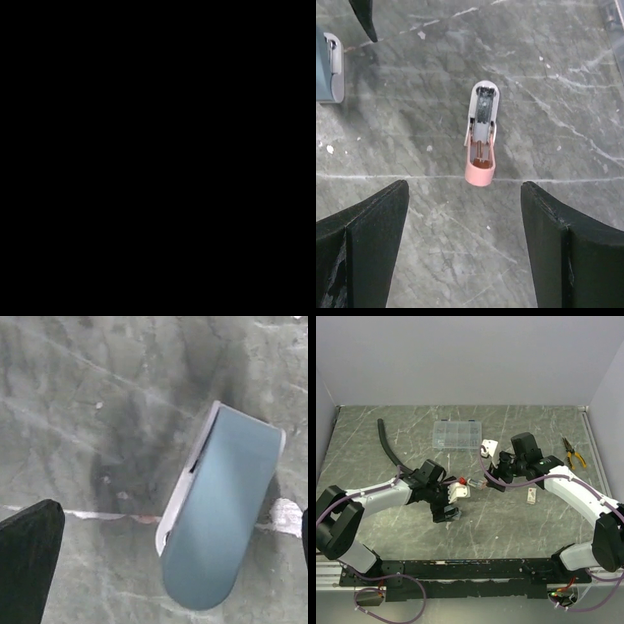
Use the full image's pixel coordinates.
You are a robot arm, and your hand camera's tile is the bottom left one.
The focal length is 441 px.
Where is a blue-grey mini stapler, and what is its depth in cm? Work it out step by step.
Position in the image: (221, 512)
Edge pixels: (178, 603), (247, 415)
Size in pixels = sqrt((247 - 178)^2 + (603 - 415)^2) = 200 px
Physical size: about 6.3 cm
Depth = focal length * physical size / size in pixels = 441 * 6.3 / 200 = 13.9 cm
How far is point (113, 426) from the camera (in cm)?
16.9
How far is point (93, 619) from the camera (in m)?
0.182
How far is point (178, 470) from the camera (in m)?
0.172
